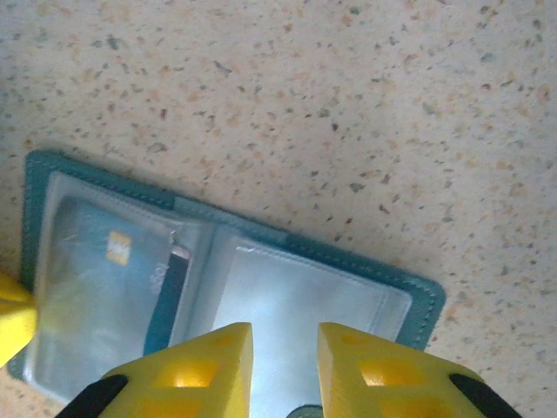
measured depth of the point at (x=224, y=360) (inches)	3
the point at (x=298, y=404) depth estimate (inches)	5
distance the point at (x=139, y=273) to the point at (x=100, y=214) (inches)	1
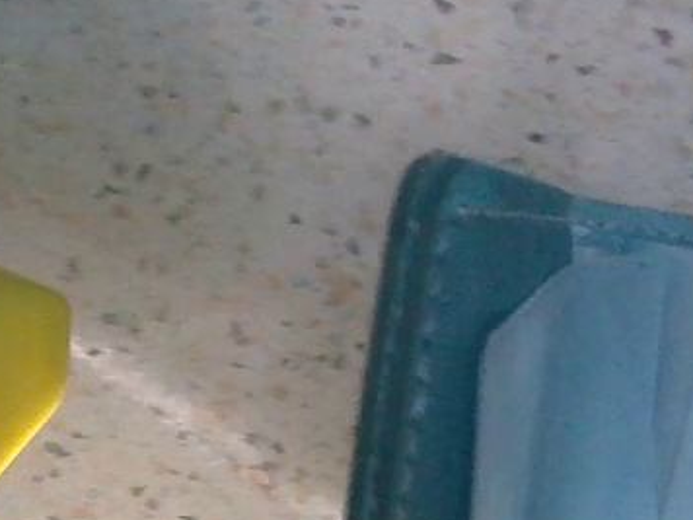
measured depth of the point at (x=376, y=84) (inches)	5
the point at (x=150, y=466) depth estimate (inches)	5
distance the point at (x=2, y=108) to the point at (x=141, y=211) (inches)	1
